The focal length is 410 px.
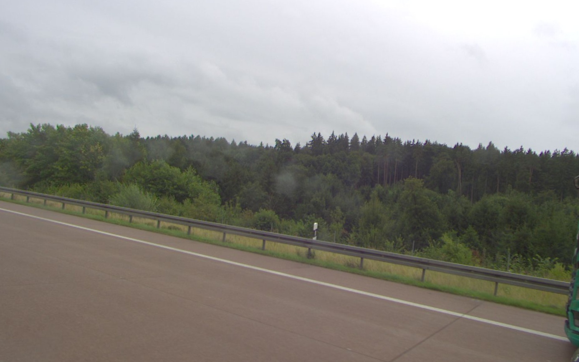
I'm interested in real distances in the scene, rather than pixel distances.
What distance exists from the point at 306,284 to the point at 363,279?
2.66 metres

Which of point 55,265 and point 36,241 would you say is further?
point 36,241

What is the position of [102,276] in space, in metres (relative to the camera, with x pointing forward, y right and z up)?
(7.24, -3.22, -1.60)

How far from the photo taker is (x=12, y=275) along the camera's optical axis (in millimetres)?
6587

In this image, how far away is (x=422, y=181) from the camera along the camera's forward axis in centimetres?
7128

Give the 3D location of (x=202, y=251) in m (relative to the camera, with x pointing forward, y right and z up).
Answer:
(12.99, -2.72, -2.13)

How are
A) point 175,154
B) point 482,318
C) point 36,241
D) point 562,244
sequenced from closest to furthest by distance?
point 482,318 < point 36,241 < point 562,244 < point 175,154

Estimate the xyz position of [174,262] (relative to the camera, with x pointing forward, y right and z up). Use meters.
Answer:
(9.89, -2.72, -1.87)

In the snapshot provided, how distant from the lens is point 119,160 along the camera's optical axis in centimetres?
7038

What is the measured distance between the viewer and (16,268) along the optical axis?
7.15m

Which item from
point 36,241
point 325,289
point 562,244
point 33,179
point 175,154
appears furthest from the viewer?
point 33,179

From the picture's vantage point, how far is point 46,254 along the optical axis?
8957 mm

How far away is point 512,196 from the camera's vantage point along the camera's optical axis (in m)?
67.8

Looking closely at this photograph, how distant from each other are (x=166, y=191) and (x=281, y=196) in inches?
1246

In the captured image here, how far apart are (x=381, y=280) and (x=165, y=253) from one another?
6013mm

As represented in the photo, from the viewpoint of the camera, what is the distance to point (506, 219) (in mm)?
67294

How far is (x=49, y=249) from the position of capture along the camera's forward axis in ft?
31.6

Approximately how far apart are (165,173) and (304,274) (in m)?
40.3

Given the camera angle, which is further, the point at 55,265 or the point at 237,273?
the point at 237,273

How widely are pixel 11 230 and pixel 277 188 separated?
53.6 meters

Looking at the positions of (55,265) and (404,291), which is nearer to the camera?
(55,265)

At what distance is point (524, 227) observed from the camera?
60.0m

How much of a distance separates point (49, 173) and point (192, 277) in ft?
259
